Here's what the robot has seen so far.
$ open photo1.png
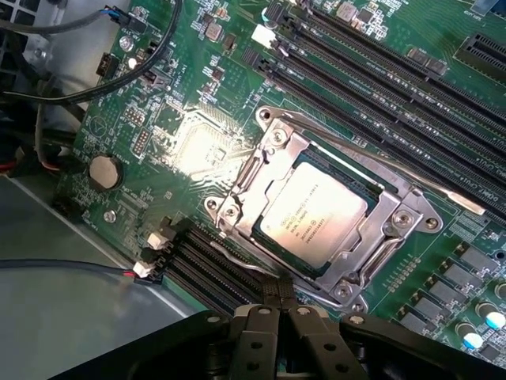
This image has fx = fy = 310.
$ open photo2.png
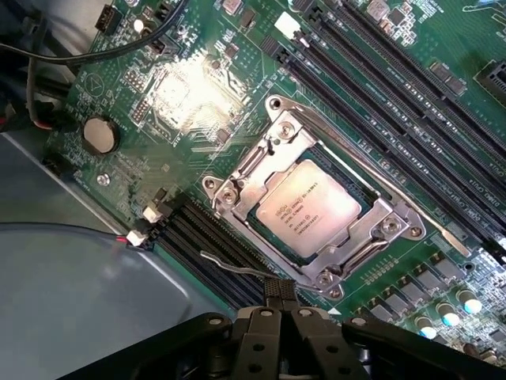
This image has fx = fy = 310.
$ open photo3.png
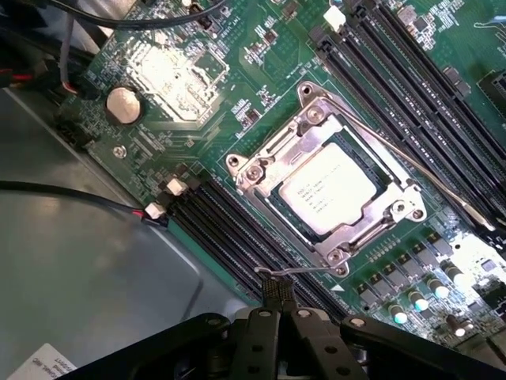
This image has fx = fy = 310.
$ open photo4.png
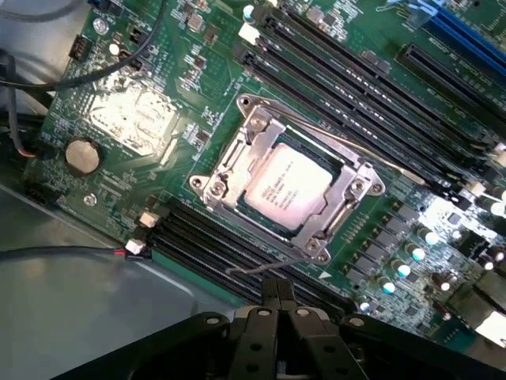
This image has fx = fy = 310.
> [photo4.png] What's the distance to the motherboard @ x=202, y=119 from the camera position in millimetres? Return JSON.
{"result_mm": 180}
